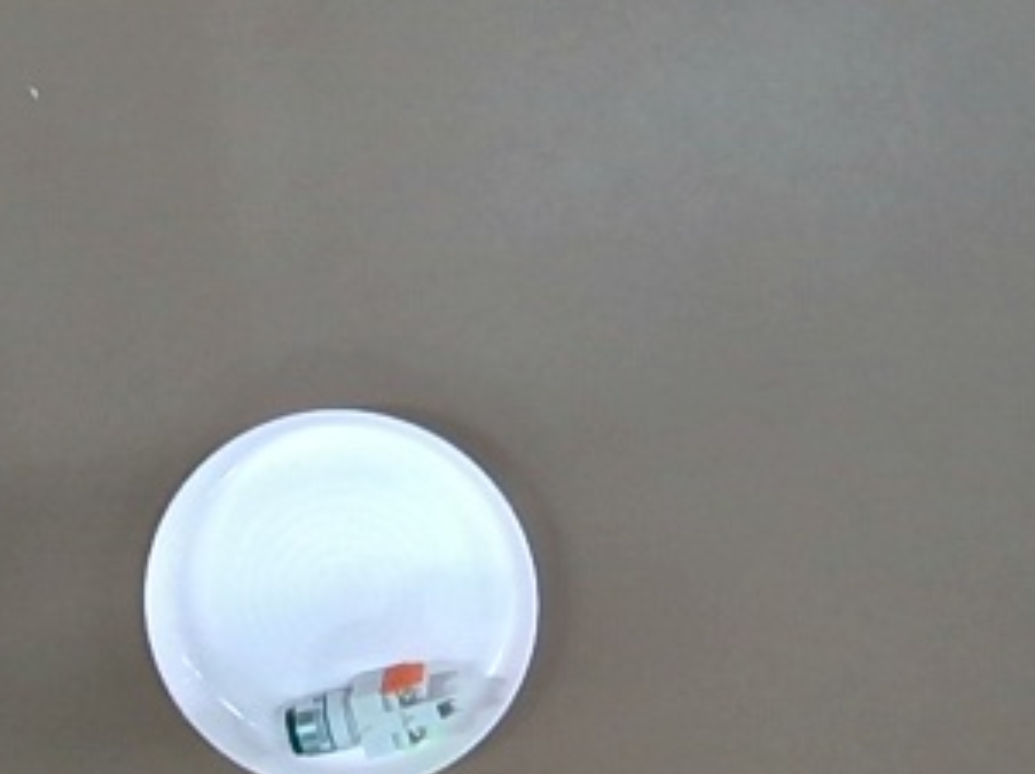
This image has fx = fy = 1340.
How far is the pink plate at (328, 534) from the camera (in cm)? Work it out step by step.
Actual size ≈ 18.5 cm
Edge pixels: (146, 603), (538, 603)
Size in pixels = 538 − 146 = 392 px
Depth = focal length × actual size / size in pixels = 1340 × 18.5 / 392 = 63.2 cm
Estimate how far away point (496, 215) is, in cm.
61.5
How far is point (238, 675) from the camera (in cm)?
64.0
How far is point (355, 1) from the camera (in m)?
0.605
